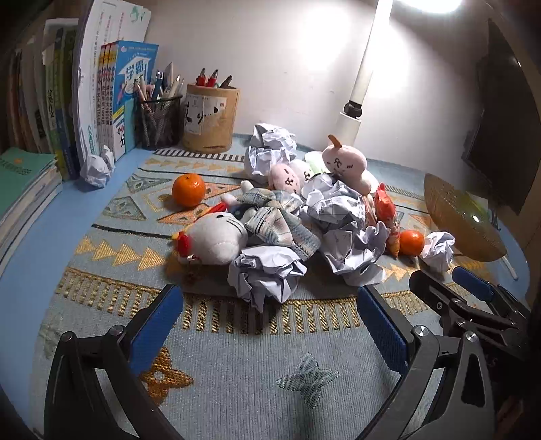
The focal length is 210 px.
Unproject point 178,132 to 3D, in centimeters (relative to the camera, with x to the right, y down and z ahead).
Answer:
(-17.2, -18.0, 34.6)

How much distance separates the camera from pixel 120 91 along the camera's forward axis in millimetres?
211

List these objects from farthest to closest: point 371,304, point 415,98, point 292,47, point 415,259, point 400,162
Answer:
1. point 400,162
2. point 415,98
3. point 292,47
4. point 415,259
5. point 371,304

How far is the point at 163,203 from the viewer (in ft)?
0.715

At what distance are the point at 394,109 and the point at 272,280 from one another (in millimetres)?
496

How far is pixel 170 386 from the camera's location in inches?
3.55

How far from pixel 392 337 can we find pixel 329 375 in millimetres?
81

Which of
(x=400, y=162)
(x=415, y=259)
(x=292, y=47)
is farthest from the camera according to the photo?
(x=400, y=162)

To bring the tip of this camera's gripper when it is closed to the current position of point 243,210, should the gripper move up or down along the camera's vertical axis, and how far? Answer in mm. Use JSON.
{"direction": "up", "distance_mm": 49}

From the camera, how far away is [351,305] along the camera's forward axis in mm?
166

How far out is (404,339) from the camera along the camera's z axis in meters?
0.058

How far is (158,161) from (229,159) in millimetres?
121

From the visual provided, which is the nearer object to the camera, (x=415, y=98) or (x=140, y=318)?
(x=140, y=318)

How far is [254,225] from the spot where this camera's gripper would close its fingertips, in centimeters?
3.8

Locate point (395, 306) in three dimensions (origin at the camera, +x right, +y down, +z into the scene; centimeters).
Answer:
(12.9, 8.1, 17.1)

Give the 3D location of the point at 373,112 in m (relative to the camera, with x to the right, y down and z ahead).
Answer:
(0.242, -0.260, 0.381)

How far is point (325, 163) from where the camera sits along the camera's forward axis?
0.758 feet

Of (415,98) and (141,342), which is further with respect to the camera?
(415,98)

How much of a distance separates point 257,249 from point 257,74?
1.200 feet

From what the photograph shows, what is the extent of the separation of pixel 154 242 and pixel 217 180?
13.4 cm

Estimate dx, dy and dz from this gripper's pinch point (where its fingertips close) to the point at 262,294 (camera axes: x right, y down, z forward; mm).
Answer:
(-3, 11, 2)

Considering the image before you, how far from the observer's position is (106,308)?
11.4cm

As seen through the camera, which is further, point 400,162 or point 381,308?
point 400,162

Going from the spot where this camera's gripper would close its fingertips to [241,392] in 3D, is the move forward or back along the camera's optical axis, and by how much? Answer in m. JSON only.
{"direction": "back", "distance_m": 0.031}

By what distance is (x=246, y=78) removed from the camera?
332 millimetres

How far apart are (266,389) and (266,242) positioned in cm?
10.2

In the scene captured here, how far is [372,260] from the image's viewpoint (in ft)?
0.538
